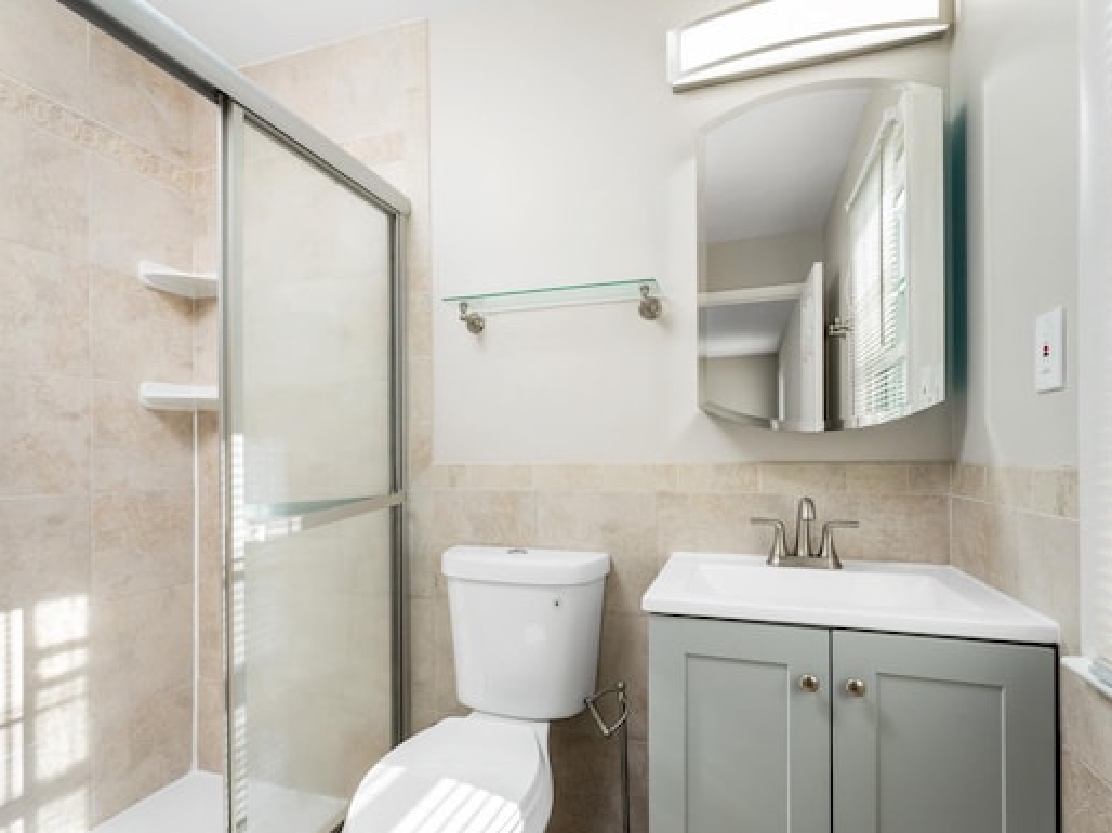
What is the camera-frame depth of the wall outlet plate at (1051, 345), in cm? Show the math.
Opposite edges: (1050, 310), (1049, 392)
Real span parallel to the image plane ~ 12.6 cm
Span in the image = sqrt((1050 - 1049)**2 + (392 - 310)**2) = 82 px
Focal length ~ 620 px
Distance from the camera = focal length * real span / span in the image = 620 * 12.6 / 82 = 95.3 cm
